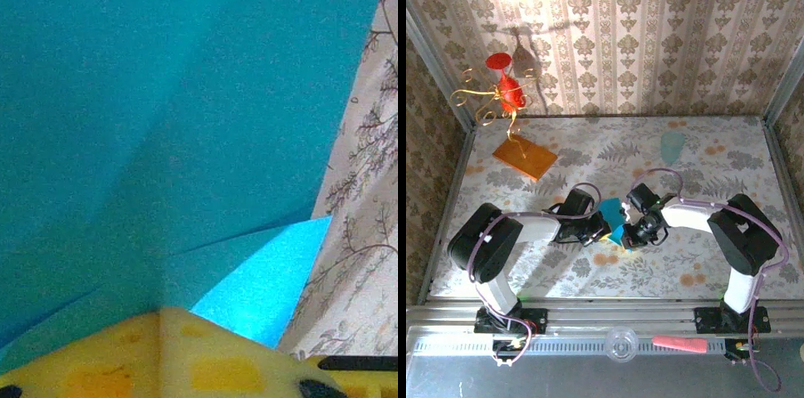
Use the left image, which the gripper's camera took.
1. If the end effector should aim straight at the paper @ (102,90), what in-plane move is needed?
Left by 0 inches and up by 2 inches.
